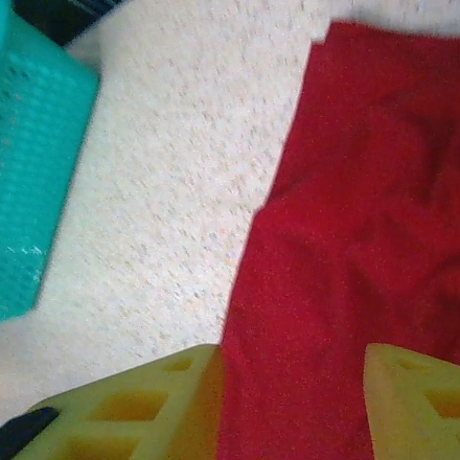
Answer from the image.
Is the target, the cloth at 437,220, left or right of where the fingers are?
Right

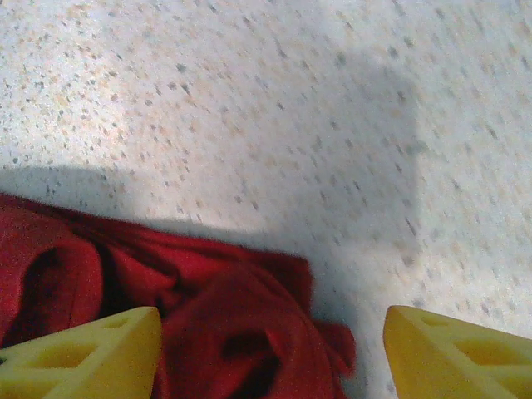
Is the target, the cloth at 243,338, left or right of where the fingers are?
Left

